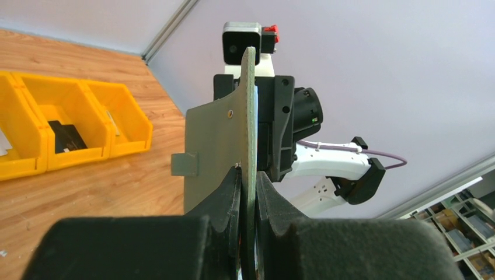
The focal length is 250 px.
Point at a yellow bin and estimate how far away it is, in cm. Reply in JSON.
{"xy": [59, 98], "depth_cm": 54.0}
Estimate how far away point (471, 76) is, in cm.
69.1
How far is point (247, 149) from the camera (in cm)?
12.1
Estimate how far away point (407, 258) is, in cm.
3.1
